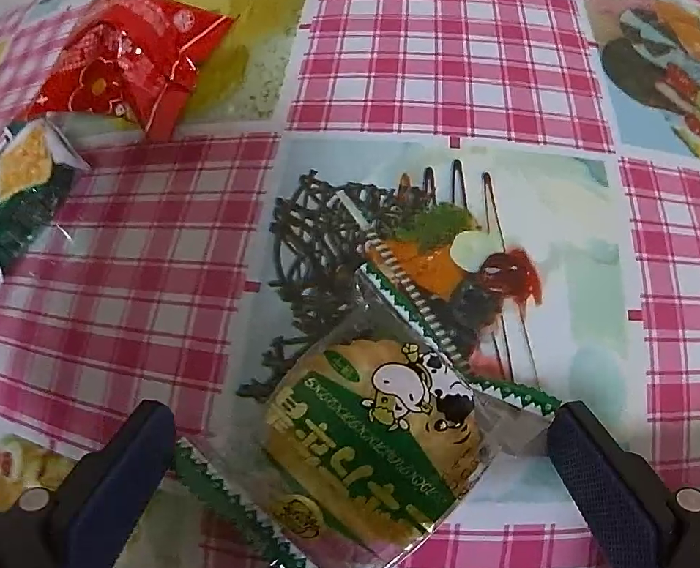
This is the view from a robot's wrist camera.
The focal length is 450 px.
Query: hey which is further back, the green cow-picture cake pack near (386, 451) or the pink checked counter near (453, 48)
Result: The pink checked counter
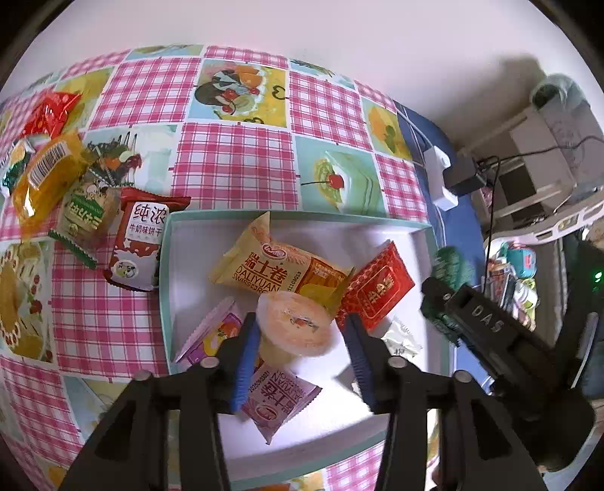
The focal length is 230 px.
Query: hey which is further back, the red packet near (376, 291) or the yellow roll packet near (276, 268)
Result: The red packet
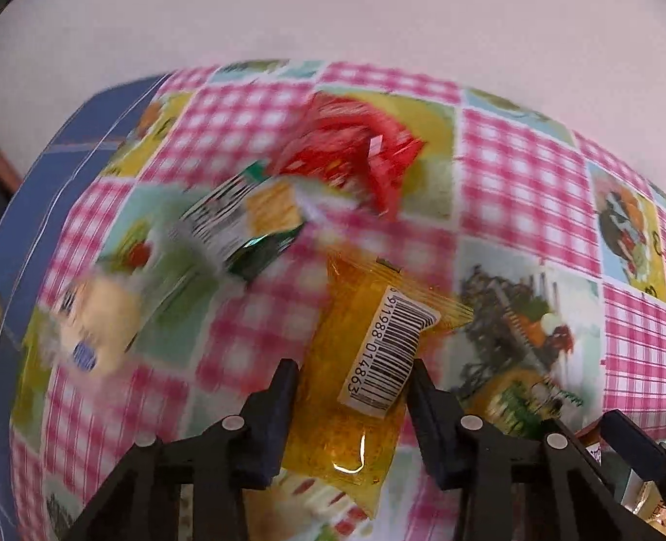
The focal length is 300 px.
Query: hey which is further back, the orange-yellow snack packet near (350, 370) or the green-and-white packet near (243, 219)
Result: The green-and-white packet
